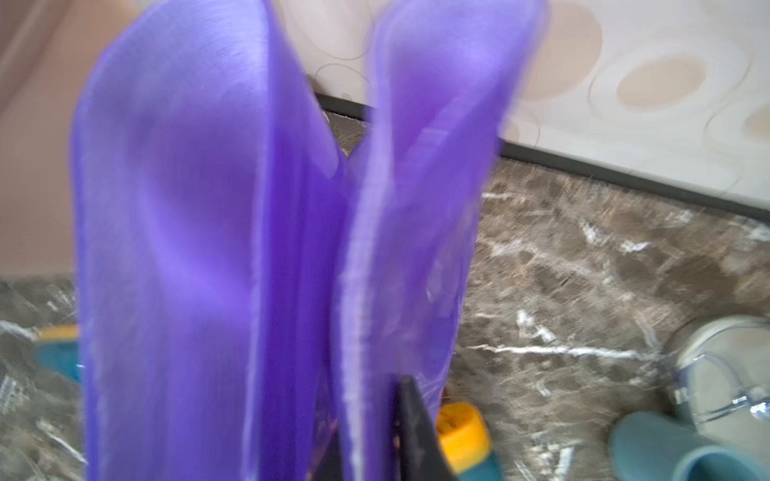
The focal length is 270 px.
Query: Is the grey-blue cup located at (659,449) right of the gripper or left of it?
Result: right
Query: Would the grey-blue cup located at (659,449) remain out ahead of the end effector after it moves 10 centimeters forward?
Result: no
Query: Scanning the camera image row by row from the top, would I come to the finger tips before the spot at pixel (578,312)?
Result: no
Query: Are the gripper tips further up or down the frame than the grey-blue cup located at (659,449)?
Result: up
